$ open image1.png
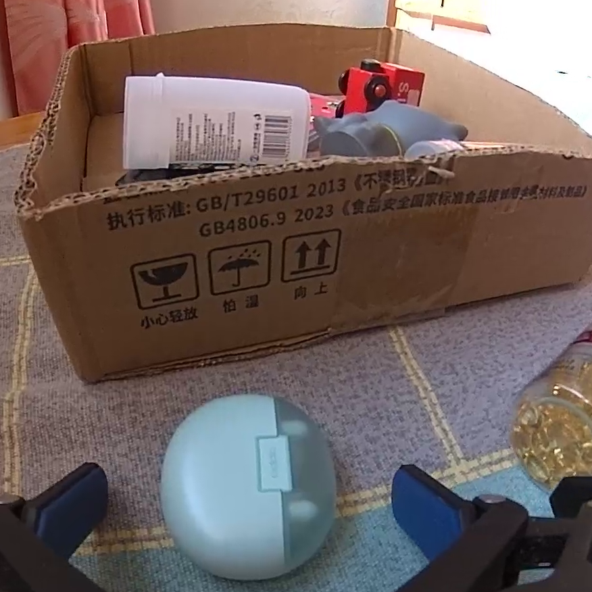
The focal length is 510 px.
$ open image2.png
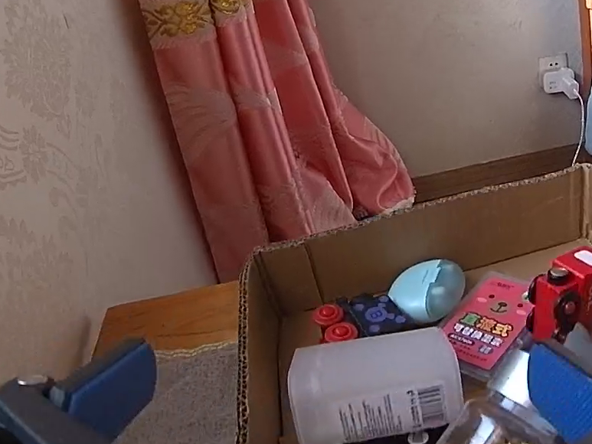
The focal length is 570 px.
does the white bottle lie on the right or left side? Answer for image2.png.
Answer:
Right
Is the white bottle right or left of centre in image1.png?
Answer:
Left
